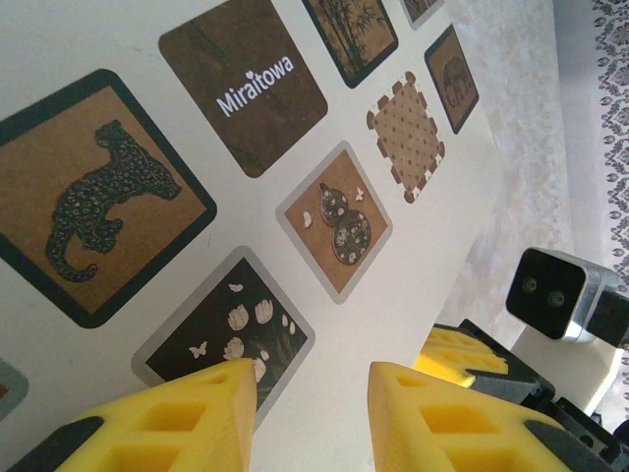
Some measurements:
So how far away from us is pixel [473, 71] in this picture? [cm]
38.3 centimeters
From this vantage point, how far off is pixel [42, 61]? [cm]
7.0 centimeters
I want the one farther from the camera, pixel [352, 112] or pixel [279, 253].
pixel [352, 112]
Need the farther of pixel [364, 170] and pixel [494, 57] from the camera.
pixel [494, 57]
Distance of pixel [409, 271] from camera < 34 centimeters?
yes
